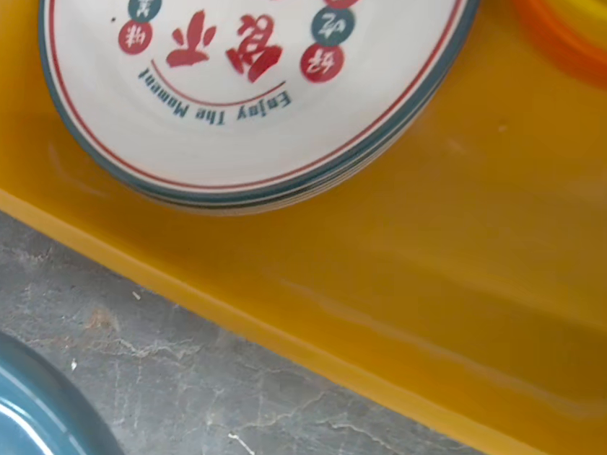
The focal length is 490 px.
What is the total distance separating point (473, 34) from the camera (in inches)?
10.57

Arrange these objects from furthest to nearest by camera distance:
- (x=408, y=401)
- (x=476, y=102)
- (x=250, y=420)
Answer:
1. (x=476, y=102)
2. (x=250, y=420)
3. (x=408, y=401)

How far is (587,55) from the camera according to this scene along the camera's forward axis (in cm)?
21.0

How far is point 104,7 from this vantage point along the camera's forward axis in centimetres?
24.9

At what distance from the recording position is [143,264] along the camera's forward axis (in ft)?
0.594

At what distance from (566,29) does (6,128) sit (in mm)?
239

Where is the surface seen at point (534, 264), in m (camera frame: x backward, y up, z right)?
(-0.250, -0.017, 0.093)

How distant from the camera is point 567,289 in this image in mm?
248

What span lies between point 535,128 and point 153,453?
0.751ft

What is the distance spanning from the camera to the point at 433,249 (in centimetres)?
25.2

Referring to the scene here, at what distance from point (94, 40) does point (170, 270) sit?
13.6 cm

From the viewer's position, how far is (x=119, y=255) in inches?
7.16

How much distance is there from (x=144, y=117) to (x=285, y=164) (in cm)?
7.6

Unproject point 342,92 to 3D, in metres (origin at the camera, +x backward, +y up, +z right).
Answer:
(-0.233, 0.053, 0.013)

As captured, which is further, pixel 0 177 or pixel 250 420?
pixel 250 420

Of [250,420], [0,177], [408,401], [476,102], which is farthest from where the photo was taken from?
[476,102]

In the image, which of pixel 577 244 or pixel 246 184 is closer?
pixel 246 184

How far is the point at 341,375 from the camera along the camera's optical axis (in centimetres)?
17.4

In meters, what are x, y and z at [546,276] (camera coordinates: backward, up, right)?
(-0.250, -0.022, 0.097)

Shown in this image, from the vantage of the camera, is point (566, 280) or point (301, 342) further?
point (566, 280)

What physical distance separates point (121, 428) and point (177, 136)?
0.147m

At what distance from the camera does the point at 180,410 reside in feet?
0.792

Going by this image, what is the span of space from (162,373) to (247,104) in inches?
5.29
